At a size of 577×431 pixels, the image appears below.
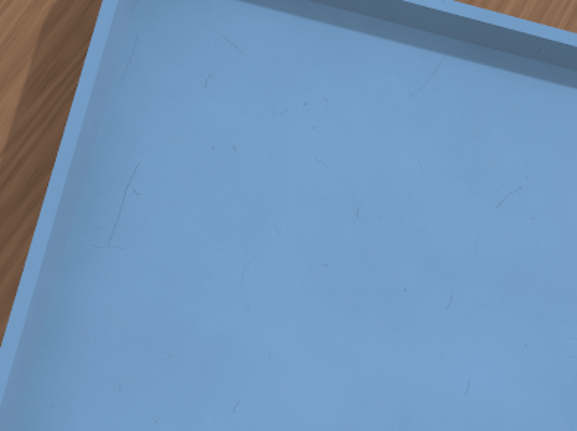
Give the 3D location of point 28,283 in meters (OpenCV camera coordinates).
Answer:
(-0.068, 0.018, 0.152)

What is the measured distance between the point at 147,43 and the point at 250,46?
0.031 m

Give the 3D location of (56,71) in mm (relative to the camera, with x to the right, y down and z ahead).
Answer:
(-70, -44, 177)

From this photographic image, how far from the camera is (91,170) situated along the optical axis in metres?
0.171

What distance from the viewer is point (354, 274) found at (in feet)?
0.560

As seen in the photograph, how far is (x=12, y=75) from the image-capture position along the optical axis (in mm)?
176

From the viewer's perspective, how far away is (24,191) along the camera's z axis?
0.172 metres

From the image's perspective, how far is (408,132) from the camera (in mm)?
178

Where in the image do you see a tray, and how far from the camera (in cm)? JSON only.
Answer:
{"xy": [345, 252], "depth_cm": 17.2}

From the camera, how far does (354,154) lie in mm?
176

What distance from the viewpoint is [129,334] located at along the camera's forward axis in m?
0.165

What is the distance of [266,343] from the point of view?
0.167 metres
